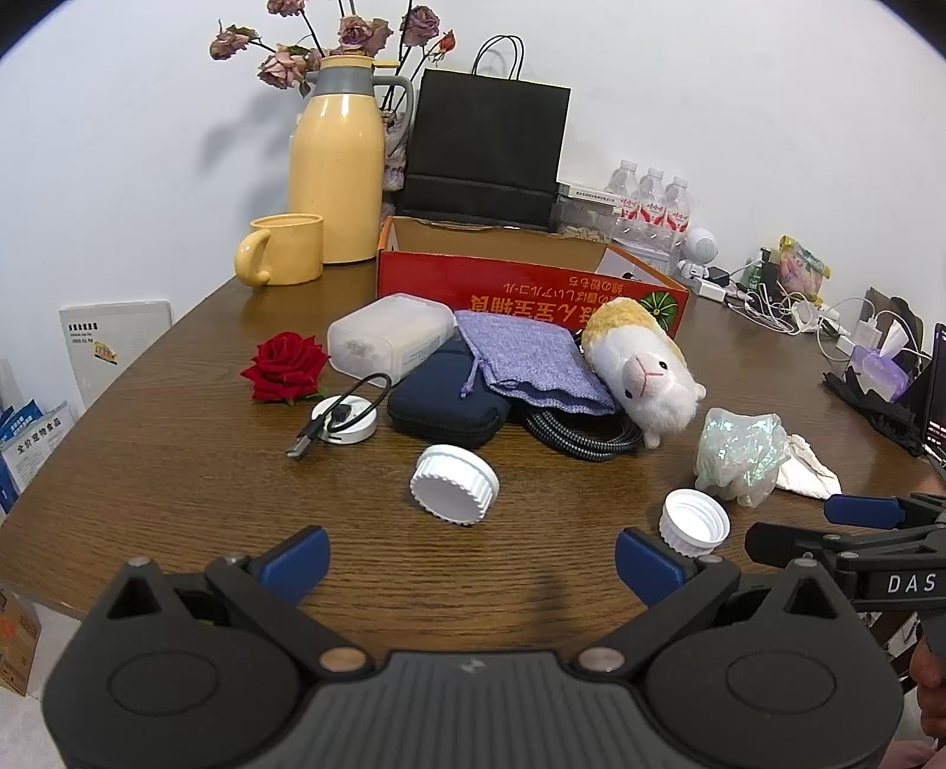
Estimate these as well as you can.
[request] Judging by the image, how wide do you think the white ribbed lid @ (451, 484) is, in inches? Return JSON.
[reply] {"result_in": 1.5}
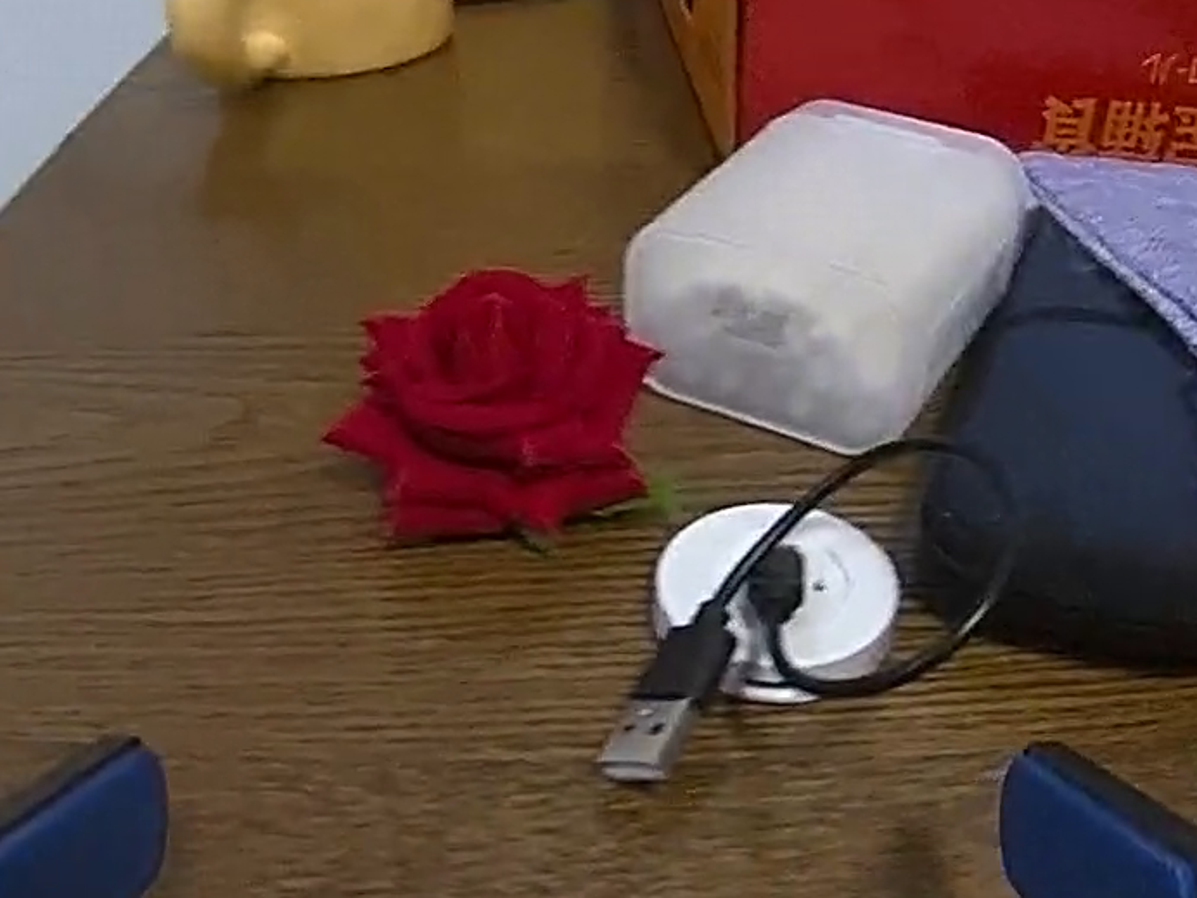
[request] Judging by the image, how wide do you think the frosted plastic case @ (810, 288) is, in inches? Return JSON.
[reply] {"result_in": 2.7}
